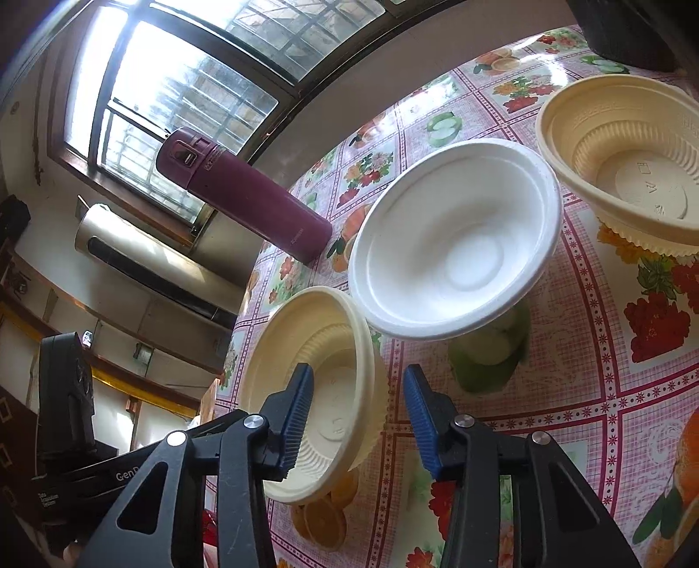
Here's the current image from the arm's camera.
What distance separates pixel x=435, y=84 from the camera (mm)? 308 mm
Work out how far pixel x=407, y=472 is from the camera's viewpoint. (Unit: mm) 126 mm
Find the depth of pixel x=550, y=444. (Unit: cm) 6.0 cm
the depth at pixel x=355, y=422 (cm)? 10.6 cm
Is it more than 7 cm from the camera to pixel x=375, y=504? yep
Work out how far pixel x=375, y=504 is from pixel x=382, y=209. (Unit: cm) 19.3 cm
